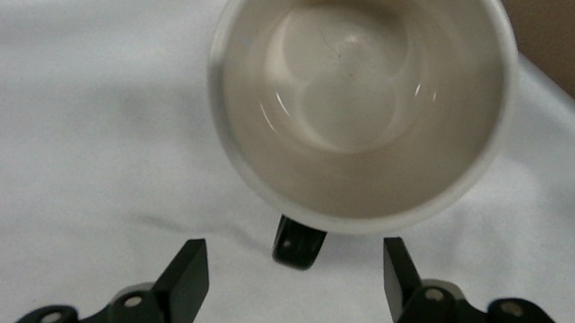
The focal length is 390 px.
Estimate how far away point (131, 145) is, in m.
0.20
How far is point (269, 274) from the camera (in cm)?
21.1
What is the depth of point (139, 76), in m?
0.20
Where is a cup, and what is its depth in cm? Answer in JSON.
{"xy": [363, 58], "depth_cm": 19.4}
